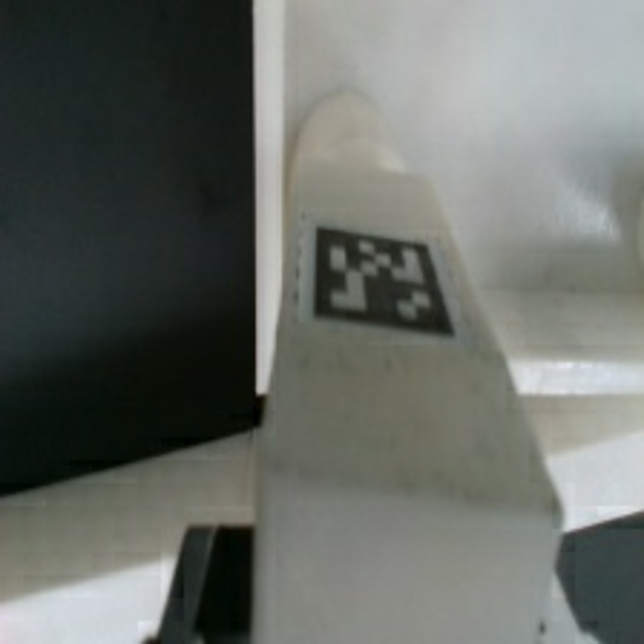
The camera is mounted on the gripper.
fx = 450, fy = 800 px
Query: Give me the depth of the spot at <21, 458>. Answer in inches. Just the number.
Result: 6.3
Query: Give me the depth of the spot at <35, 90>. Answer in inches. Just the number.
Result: 5.0
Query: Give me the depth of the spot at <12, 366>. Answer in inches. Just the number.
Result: 5.9
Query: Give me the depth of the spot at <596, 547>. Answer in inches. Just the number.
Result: 7.9
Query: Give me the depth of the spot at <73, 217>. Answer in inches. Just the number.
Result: 5.4
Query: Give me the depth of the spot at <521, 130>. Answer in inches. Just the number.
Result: 5.5
